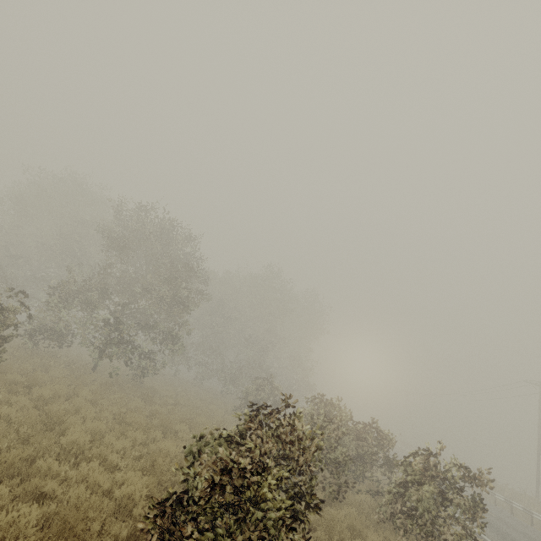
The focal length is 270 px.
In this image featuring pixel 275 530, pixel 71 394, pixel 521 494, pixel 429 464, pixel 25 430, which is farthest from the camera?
pixel 521 494

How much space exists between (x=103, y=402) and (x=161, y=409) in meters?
2.85

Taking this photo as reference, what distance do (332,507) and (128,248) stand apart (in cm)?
1782

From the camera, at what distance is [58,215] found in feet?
87.1

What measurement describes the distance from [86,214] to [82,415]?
82.6 ft

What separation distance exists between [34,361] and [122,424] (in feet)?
25.5

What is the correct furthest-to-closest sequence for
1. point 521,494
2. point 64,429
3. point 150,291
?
point 521,494 → point 150,291 → point 64,429

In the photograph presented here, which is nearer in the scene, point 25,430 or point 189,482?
point 189,482

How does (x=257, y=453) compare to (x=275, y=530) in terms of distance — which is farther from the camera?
(x=257, y=453)

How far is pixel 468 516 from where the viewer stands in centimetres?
761

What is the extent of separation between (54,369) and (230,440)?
491 inches

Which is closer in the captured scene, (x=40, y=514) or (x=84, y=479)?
(x=40, y=514)

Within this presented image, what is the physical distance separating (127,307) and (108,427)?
8.98 meters

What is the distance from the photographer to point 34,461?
5.94 meters

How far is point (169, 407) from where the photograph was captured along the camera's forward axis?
14.9 metres

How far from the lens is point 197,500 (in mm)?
3582

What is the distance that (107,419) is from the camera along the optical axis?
385 inches

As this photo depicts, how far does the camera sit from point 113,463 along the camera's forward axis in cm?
652

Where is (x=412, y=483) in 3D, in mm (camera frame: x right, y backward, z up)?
(4155, -7891, -6226)

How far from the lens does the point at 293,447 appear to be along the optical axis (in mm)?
4754
